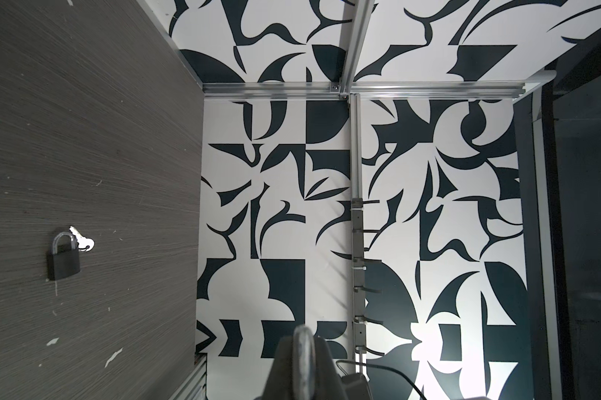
The small black padlock sits 29.1 centimeters from the camera.
The physical length of the small black padlock comes to roughly 5.1 centimeters.
